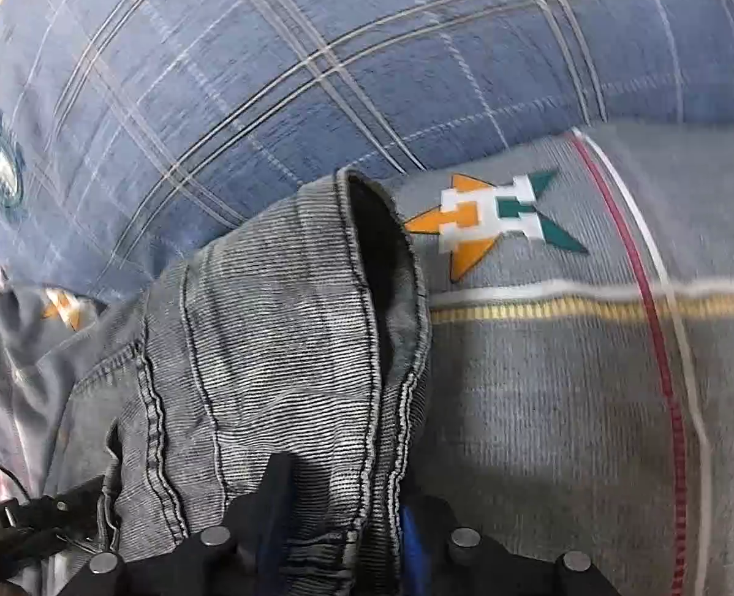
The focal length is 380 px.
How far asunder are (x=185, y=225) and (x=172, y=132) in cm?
9.5

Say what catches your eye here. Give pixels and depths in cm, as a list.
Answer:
- pillow (266, 59): 21.6 cm
- pants (266, 335): 12.8 cm

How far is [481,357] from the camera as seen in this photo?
14.3 centimetres

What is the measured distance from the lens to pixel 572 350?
12.7 centimetres

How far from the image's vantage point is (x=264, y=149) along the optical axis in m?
0.264

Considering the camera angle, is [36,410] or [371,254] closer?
[371,254]

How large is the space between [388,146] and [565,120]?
128mm

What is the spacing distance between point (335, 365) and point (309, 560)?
0.193 ft

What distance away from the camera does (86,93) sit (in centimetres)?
23.5

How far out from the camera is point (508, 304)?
0.152m

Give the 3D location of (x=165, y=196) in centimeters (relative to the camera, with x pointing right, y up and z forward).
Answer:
(-17.6, 9.8, 29.7)

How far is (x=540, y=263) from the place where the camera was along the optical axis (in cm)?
15.7

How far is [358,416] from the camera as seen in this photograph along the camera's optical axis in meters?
0.105

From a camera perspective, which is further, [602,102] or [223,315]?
[602,102]

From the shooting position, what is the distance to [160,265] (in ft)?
1.203

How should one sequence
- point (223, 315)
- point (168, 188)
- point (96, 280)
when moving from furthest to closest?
point (96, 280) > point (168, 188) > point (223, 315)

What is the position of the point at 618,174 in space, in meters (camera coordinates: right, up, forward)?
(0.139, 0.075, 0.168)

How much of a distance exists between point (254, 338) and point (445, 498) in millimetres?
89
